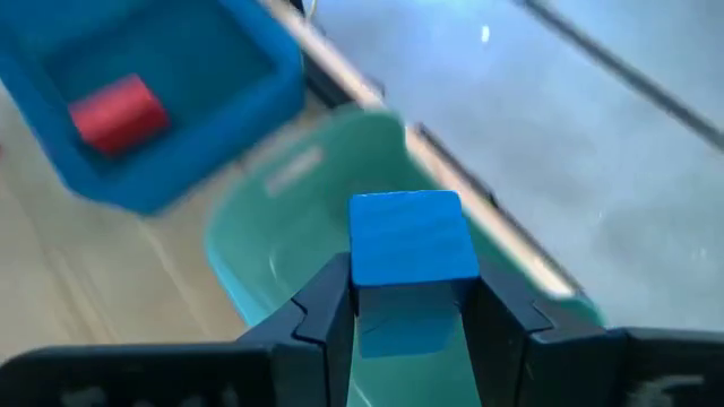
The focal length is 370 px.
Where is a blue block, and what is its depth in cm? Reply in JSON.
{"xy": [415, 273], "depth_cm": 8.3}
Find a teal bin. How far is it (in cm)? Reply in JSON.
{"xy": [277, 230], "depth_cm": 27.5}
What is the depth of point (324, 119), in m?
0.33
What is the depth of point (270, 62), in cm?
35.7
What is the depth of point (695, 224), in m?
1.22
